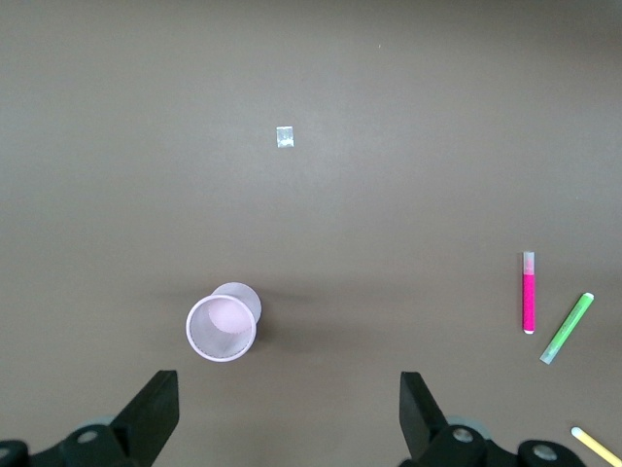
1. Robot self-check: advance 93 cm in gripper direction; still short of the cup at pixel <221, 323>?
No
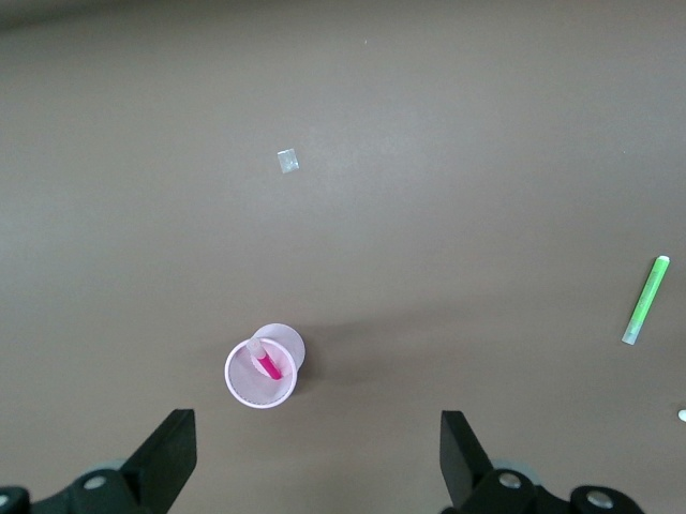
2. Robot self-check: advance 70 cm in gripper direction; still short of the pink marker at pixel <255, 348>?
No
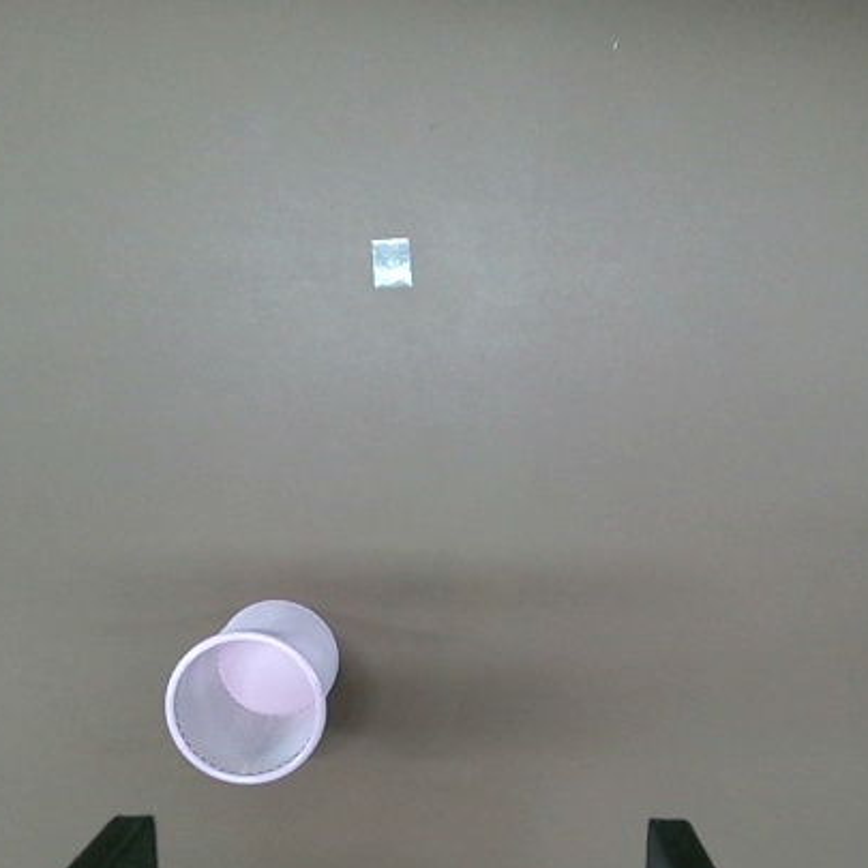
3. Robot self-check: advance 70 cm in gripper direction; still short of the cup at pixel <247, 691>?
No
